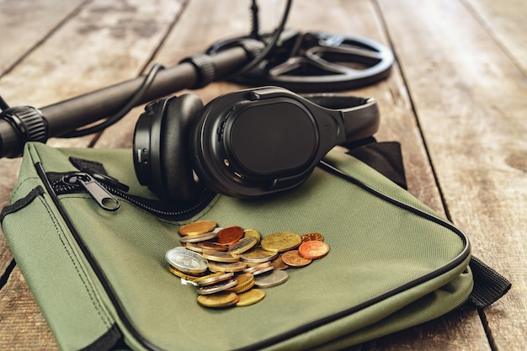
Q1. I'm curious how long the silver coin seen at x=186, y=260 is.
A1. 28 mm

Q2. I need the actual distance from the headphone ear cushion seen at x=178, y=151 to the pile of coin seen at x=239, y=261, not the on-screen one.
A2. 93 mm

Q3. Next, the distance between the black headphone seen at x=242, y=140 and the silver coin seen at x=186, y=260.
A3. 92 mm

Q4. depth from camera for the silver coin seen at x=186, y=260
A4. 624 mm

